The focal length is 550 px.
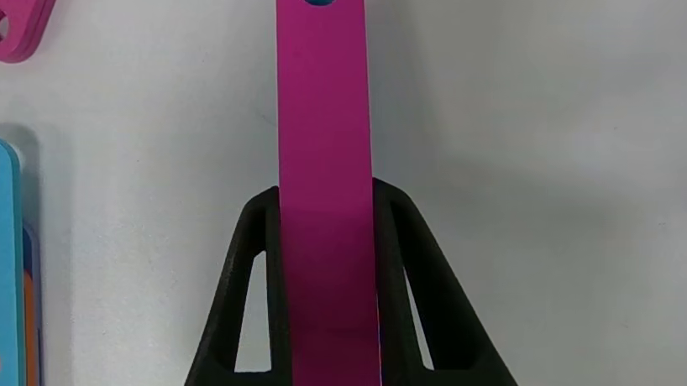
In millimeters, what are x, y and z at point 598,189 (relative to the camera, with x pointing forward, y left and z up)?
(136, -60, 1)

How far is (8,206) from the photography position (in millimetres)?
131

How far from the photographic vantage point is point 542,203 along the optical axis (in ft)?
0.449

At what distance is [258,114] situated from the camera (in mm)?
139

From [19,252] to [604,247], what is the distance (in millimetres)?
145

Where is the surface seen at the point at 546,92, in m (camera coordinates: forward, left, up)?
(0.137, -0.047, 0.023)

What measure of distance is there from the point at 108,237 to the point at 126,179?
1.6cm

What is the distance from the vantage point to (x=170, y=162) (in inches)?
5.52

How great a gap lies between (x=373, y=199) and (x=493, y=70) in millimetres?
45

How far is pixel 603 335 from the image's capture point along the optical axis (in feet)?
0.447

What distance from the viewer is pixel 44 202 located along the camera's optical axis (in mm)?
141

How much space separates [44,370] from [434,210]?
0.378ft

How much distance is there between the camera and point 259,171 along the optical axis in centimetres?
13.9

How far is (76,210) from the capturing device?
0.141 m

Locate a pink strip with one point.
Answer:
(322, 127)
